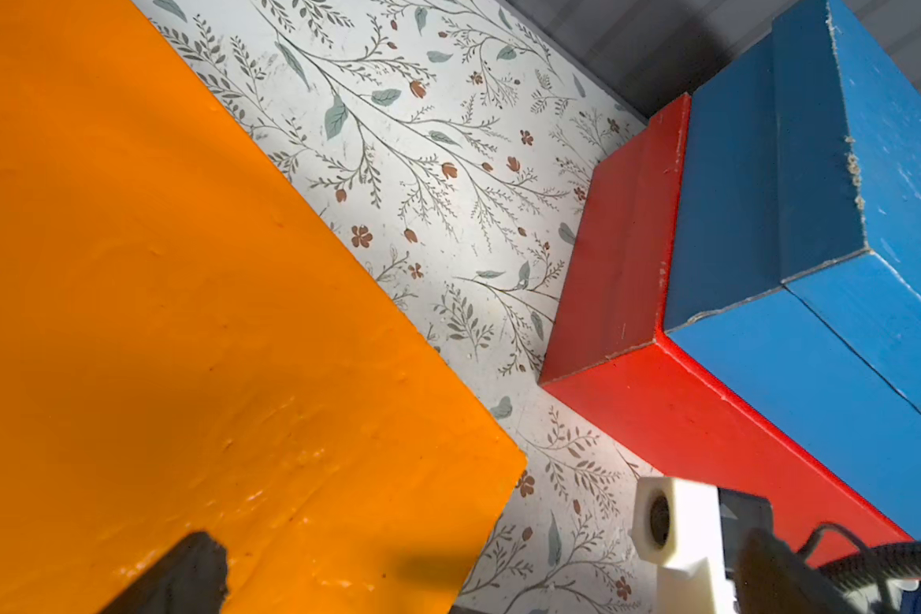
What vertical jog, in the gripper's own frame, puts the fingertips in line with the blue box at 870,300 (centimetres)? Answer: down: 4.4 cm
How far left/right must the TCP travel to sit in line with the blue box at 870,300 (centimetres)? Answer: right: 18.9 cm
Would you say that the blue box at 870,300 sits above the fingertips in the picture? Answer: yes
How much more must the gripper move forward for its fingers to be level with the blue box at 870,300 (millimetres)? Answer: about 153 mm
